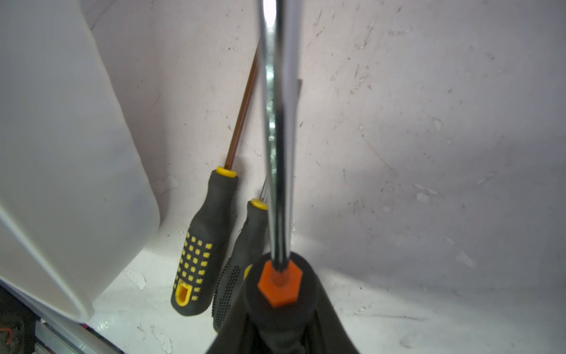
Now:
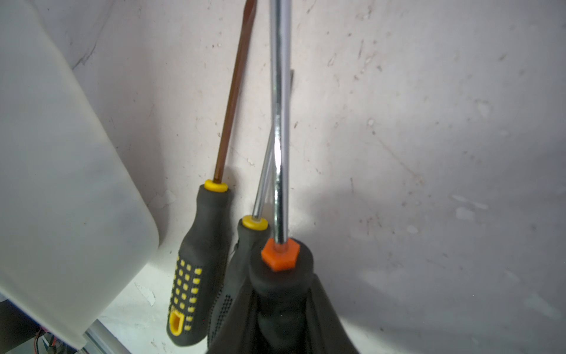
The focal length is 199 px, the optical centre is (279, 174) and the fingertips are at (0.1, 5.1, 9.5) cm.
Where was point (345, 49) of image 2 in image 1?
[344, 69]
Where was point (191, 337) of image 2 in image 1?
[197, 307]
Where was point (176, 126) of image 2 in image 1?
[184, 116]
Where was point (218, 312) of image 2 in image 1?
[226, 280]
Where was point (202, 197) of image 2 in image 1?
[215, 180]
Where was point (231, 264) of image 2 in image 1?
[239, 240]
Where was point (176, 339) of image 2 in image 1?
[182, 309]
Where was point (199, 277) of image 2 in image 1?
[209, 252]
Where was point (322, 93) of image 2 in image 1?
[324, 101]
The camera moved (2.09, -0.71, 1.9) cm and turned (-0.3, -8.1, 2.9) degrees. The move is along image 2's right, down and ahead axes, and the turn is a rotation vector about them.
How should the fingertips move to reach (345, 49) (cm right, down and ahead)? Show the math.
Match in image 1: (344, 69)
Lens distortion: small
With the camera's turn undone = (344, 69) rotated by (0.3, 8.1, -2.9) degrees = (371, 58)
Shift in x = 371 − 345 = 26 px
Pixels from centre = 371 − 279 = 92 px
Depth = (focal length × move right − pixels from centre × move ahead) ÷ shift = (199 × 2.09 − 92 × 1.9) ÷ 26 = (415.91 − 174.8) ÷ 26 = 241.11 ÷ 26 = 9.3 cm
Right of the camera ≈ 3.1 cm
Down from the camera ≈ -5.4 cm
From the fingertips = (right, down, depth) − fingertips = (3.1, -5.4, 9.3) − (0.1, 5.1, 9.5) = (3.0, -10.5, -0.2) cm
Would closing now pinch that exact spot? no
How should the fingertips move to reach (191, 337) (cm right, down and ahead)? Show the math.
Match in image 1: (197, 307)
Lens distortion: small
With the camera's turn undone = (197, 307) rotated by (0.3, 8.1, -2.9) degrees = (235, 303)
Shift in x = 235 − 191 = 44 px
Pixels from centre = 235 − 279 = -44 px
Depth = (focal length × move right − pixels from centre × move ahead) ÷ shift = (199 × 2.09 − (-44) × 1.9) ÷ 44 = (415.91 − (-83.6)) ÷ 44 = 499.51 ÷ 44 = 11.4 cm
Right of the camera ≈ -5.1 cm
Down from the camera ≈ 8.8 cm
From the fingertips = (right, down, depth) − fingertips = (-5.1, 8.8, 11.4) − (0.1, 5.1, 9.5) = (-5.2, 3.7, 1.9) cm
Would closing now pinch that exact spot? no
